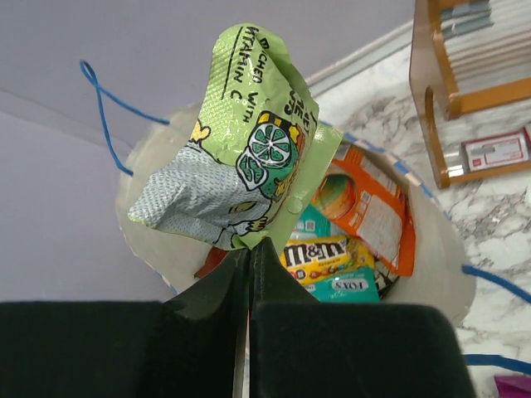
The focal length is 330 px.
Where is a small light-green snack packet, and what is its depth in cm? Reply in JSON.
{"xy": [236, 186], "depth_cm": 10.8}
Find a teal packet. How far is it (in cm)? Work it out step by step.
Pixel: (354, 286)
Edge pixels: (309, 284), (375, 284)
Span in pixels = 375 − 309 = 66 px
Actual span ≈ 8.0 cm
Depth = focal length × actual span / span in pixels = 330 × 8.0 / 66 = 40.0 cm
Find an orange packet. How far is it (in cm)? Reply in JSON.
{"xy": [357, 196], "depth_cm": 37.9}
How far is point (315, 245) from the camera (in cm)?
38.0
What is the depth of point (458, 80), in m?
0.34
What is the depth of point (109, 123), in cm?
52.0
